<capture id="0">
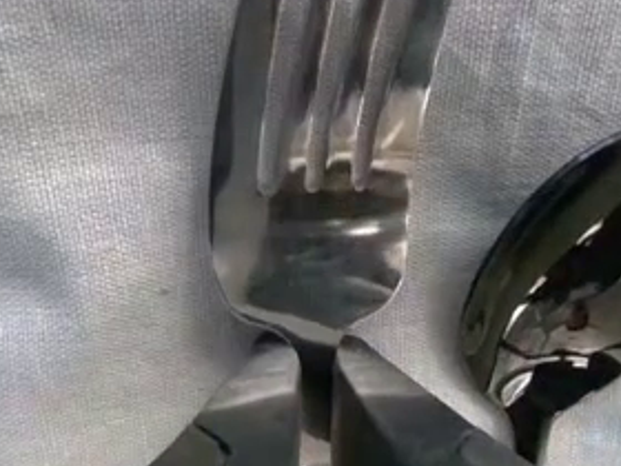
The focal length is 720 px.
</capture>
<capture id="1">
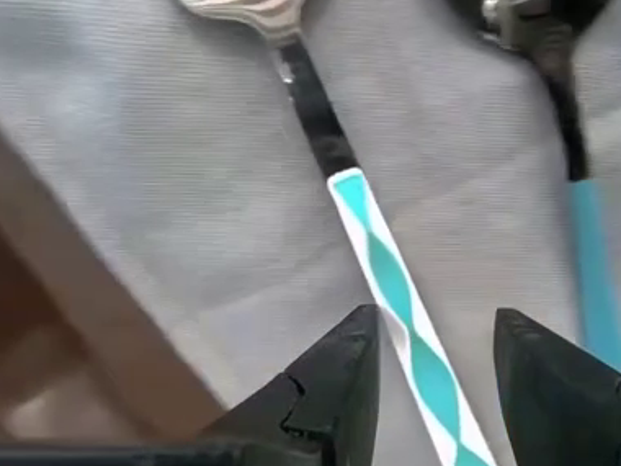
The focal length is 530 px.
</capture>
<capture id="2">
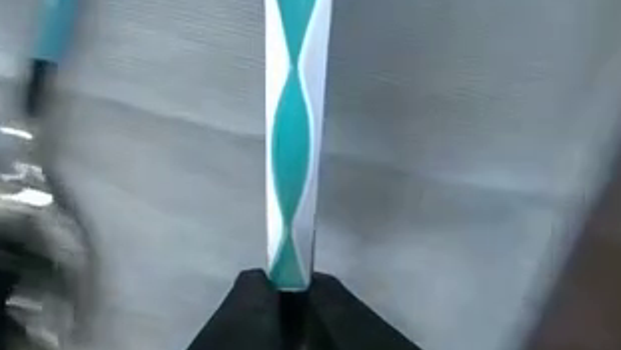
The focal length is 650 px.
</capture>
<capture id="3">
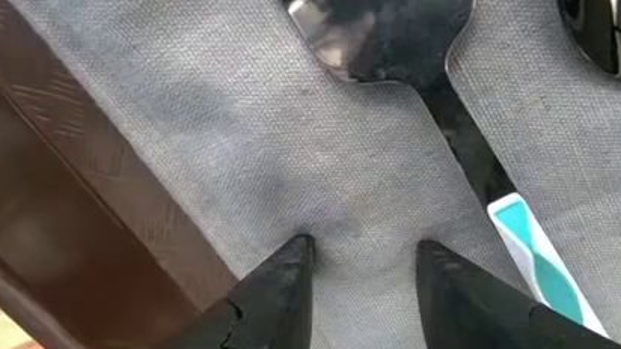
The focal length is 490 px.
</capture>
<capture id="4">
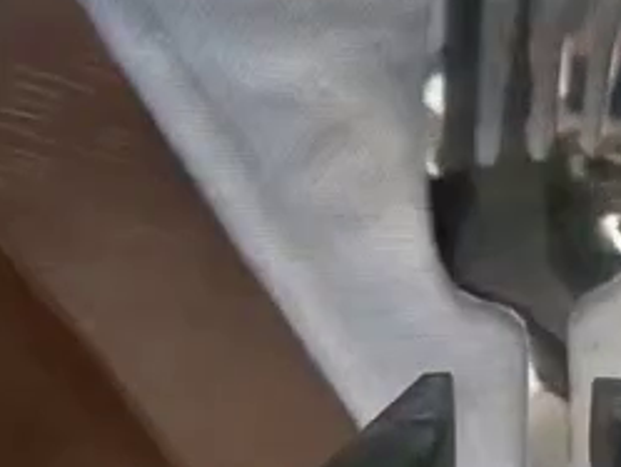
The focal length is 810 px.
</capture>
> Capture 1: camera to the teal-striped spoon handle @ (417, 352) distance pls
11.6 centimeters
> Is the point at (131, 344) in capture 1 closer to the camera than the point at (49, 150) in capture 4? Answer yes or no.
no
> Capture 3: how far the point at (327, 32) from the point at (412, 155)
2.9 centimeters
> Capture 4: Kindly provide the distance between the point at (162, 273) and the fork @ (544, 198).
5.0 centimeters
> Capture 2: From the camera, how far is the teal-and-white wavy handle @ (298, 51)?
9.0 centimeters
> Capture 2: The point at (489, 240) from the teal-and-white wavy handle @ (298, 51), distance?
5.5 centimeters
